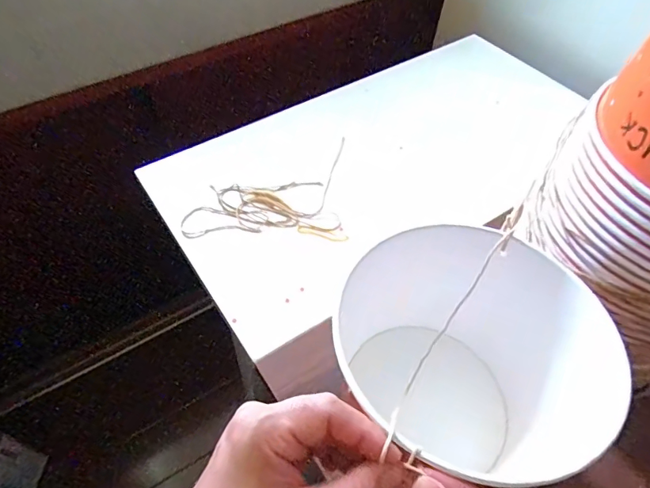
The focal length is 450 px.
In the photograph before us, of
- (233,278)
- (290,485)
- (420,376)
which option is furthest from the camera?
(233,278)

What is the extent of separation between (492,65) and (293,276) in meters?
0.45

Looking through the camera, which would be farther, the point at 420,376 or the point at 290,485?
the point at 420,376

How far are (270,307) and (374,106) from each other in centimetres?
33.8

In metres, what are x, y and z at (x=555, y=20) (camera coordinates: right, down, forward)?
(0.410, -0.401, 0.847)

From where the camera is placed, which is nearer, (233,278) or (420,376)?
(420,376)

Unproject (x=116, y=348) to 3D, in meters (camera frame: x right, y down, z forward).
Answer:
(-0.189, 0.095, 0.395)

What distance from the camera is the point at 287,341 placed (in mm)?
409

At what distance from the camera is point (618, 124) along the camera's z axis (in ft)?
0.94

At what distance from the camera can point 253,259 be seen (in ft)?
1.52

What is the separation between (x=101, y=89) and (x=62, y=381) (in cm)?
44.0

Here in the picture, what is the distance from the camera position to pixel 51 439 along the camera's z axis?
34.0cm

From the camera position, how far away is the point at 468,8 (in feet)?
2.86

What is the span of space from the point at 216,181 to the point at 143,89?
26.8cm

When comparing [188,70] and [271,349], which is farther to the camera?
[188,70]

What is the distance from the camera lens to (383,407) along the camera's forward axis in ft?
1.27

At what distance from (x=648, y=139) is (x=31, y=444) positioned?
0.46 meters

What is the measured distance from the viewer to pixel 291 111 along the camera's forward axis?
620 mm

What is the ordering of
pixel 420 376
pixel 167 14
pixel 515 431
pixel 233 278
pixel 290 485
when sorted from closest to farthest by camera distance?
pixel 290 485 → pixel 515 431 → pixel 420 376 → pixel 233 278 → pixel 167 14

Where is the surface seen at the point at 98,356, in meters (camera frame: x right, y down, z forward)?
(-0.198, 0.098, 0.381)

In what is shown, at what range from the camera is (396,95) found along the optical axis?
0.64m

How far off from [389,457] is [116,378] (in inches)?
10.83

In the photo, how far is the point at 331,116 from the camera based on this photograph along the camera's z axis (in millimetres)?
615
